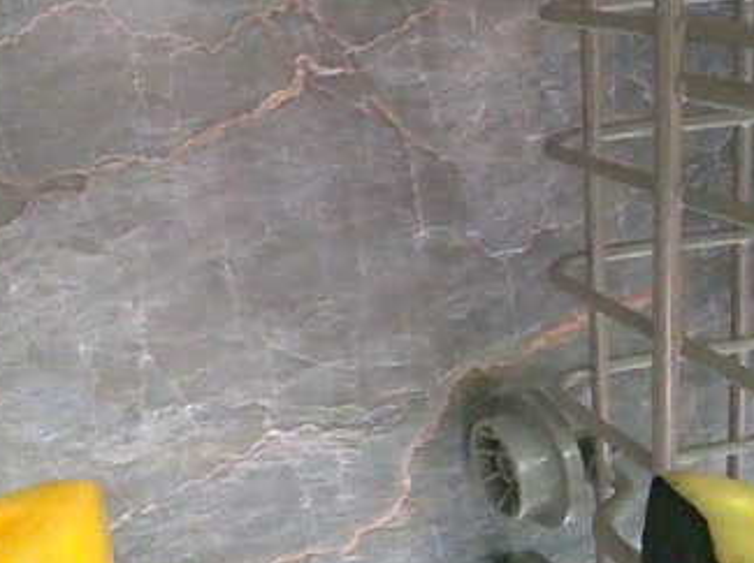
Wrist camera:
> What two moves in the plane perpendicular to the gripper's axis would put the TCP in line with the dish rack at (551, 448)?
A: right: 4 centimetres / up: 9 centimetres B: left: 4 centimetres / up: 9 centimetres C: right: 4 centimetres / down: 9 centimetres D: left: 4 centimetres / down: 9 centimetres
C: right: 4 centimetres / down: 9 centimetres
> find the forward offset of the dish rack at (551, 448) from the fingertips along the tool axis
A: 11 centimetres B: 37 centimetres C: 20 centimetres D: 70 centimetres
A: 11 centimetres
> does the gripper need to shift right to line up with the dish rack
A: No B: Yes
B: Yes
